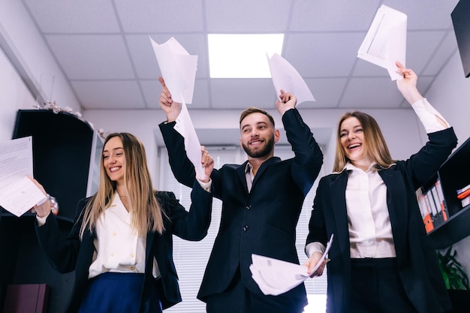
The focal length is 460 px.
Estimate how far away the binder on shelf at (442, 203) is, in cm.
274.8
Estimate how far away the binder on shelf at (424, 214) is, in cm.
301.8
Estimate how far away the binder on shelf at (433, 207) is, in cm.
291.2
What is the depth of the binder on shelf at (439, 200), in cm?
281.4
